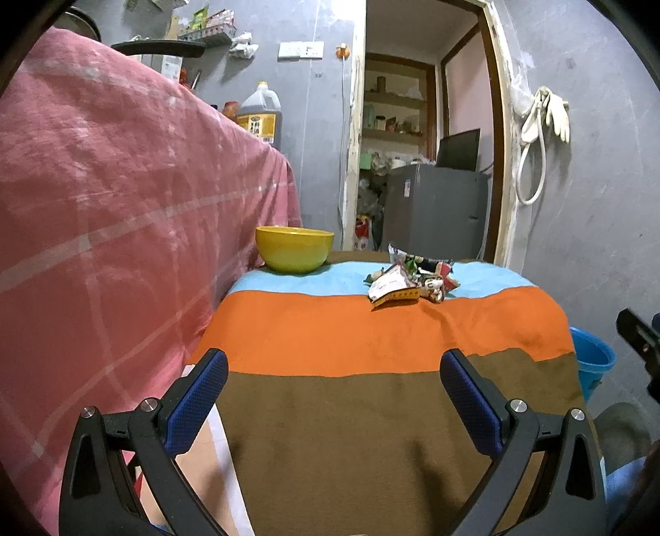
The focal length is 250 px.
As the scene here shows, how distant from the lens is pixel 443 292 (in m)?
0.324

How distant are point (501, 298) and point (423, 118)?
87.80 inches

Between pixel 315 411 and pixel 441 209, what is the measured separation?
1322 millimetres

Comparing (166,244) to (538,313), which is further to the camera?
(538,313)

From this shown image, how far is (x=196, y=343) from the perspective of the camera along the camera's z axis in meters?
0.253

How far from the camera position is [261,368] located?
7.42 inches

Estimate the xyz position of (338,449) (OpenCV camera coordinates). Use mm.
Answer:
(4, 102, 124)

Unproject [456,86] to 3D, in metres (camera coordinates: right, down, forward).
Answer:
(0.994, -1.528, 1.398)

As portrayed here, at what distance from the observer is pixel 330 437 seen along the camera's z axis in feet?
0.437

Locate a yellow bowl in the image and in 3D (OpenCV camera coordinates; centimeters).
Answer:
(294, 250), at (-5.7, -4.2, 38.2)

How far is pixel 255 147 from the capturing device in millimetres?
400

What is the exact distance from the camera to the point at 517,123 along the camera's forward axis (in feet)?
2.415

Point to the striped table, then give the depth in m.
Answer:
(338, 334), 0.239 m

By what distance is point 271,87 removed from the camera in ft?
2.379

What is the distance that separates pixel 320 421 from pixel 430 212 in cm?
129.3

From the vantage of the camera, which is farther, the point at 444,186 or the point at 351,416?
the point at 444,186

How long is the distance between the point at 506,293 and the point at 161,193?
1.490 ft

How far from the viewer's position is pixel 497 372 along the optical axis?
0.570 feet

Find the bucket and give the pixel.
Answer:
(592,357)

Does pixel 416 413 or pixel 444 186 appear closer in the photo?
pixel 416 413
